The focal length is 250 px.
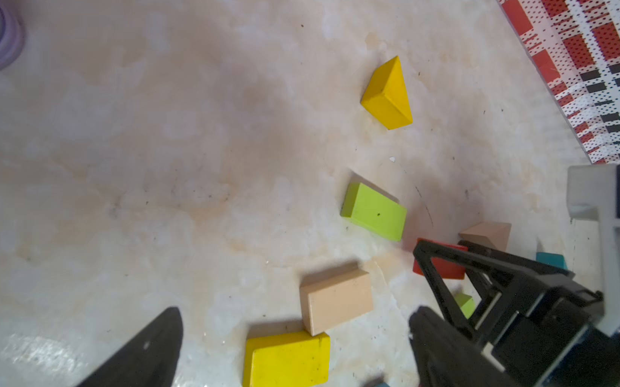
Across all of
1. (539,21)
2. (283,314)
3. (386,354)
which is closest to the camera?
(283,314)

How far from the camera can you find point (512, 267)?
0.17 m

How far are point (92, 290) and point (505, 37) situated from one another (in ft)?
1.78

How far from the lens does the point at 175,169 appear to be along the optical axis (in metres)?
0.16

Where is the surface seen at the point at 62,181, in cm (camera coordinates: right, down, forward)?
(-13.3, -0.6, 12.8)

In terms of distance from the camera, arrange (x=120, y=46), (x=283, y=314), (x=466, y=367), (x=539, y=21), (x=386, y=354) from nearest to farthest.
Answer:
(x=466, y=367) < (x=120, y=46) < (x=283, y=314) < (x=386, y=354) < (x=539, y=21)

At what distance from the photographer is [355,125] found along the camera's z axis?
0.23 metres

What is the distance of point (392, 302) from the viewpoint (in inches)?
9.83

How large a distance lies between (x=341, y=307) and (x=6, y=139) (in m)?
0.22

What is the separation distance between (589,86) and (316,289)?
0.63 metres

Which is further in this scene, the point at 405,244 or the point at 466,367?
the point at 405,244

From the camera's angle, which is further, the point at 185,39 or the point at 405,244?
the point at 405,244

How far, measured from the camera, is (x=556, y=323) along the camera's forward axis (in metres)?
0.15

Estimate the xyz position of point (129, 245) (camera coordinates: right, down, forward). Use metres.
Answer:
(-0.105, 0.028, 0.144)

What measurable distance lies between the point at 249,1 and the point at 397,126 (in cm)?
16.0

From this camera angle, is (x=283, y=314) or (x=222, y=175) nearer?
(x=222, y=175)

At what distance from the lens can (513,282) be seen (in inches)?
6.52

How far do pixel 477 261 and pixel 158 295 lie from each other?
0.21 m

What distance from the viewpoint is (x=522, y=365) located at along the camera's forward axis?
15.6 centimetres

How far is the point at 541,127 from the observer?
428mm

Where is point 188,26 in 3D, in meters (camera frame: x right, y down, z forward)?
(-0.082, -0.106, 0.161)

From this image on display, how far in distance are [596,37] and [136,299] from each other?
0.68 meters

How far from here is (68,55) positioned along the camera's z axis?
0.423 ft
